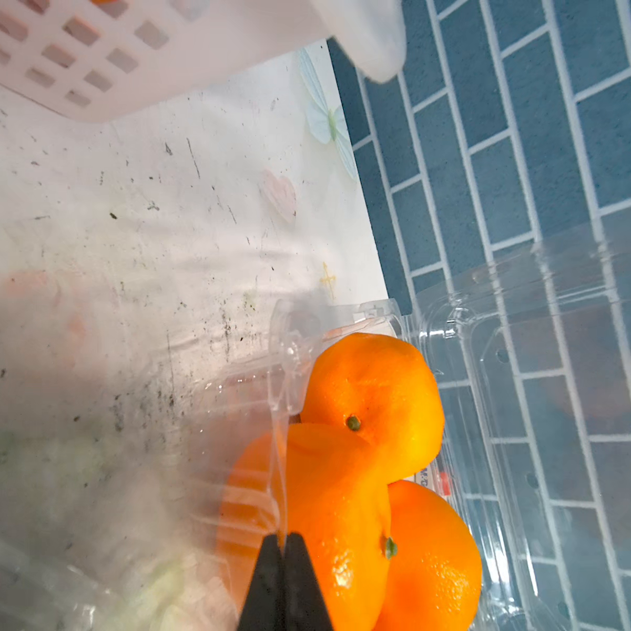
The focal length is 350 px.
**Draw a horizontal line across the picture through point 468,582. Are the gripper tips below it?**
No.

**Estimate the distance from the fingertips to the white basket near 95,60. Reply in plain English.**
Distance from the claw tips to the white basket is estimated at 13.3 centimeters.

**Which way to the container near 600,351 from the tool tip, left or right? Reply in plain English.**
To bring the tool in line with the container near 600,351, nudge it right.

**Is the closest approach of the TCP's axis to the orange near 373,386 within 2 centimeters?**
No.

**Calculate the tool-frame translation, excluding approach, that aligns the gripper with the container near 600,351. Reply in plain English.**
To center the container near 600,351 on the tool axis, the gripper moves 28.6 centimeters right and 6.7 centimeters down.

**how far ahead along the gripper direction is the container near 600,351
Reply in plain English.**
The gripper's remaining advance to be level with the container near 600,351 is 21.5 centimeters.

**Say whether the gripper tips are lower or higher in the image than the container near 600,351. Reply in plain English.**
In the image, the gripper tips appear lower than the container near 600,351.

